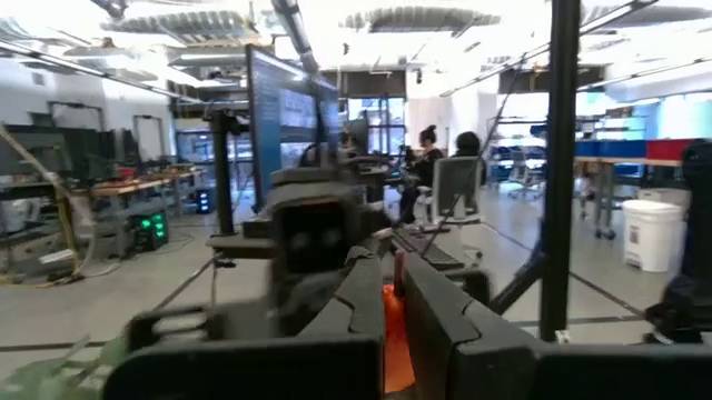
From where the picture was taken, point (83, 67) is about 470.3 centimeters away.
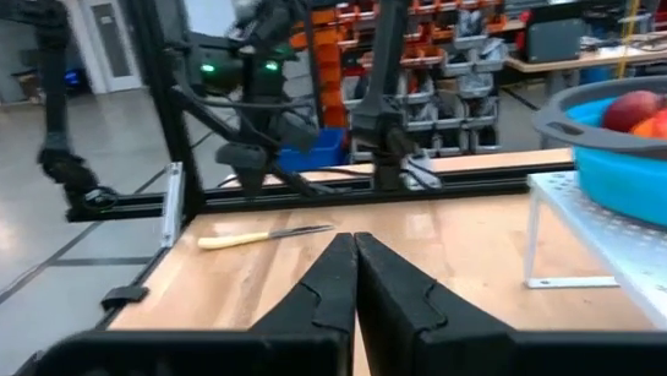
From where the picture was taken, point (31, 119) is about 480.9 centimeters away.
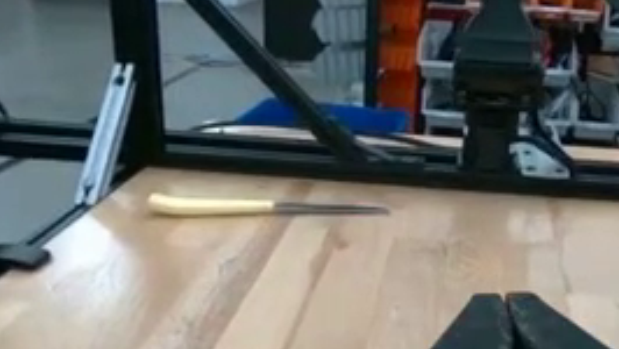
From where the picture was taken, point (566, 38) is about 223.9 centimeters away.
